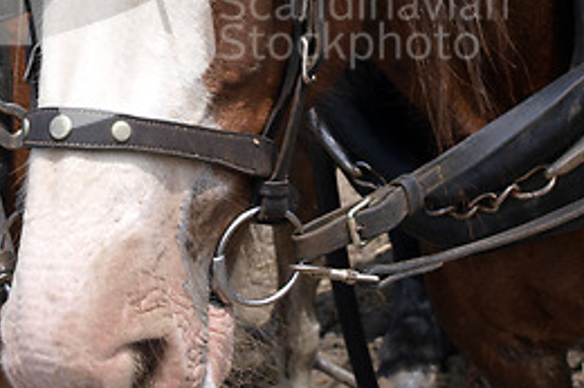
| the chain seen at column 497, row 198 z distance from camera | 50.5 inches |
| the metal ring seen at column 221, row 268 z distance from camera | 44.1 inches |
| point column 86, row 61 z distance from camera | 41.9 inches |
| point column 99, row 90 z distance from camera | 41.4 inches |
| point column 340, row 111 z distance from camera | 59.2 inches |
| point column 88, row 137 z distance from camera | 40.9 inches |
